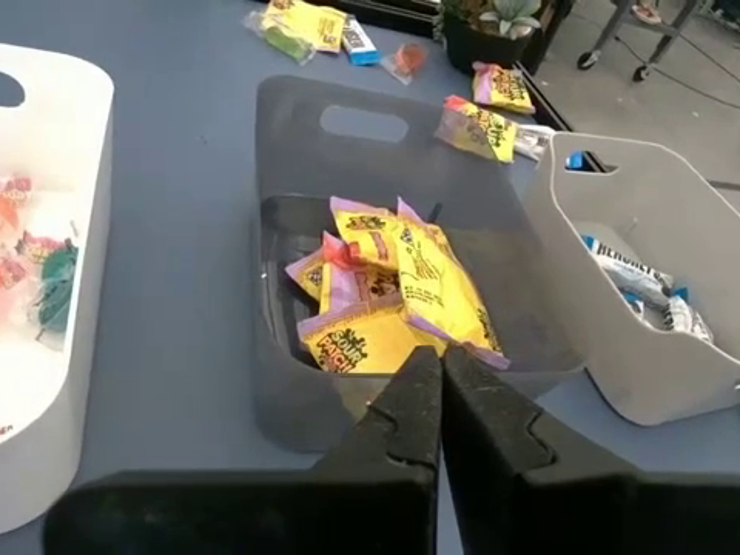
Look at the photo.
(1) I'd like the distance from the camera to the point at (615, 77). Measure in cm. Roughly is fine. Digits only.
Solution: 325
(2) Give me the depth of the point at (733, 279). Measure in cm. Roughly is fine. Digits only.
Solution: 34
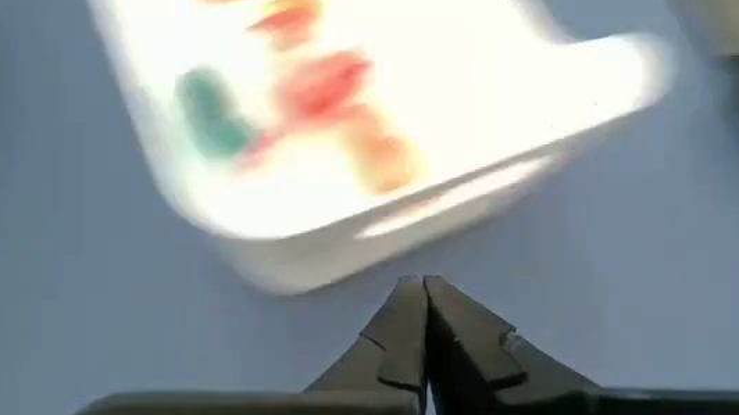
(3) I'd like the distance from the camera to the point at (478, 394). Measure in cm. Roughly is fine. Digits only.
Solution: 6
(4) Give me the depth of the point at (397, 251). Measure in cm. Roughly is fine. Digits only.
Solution: 18
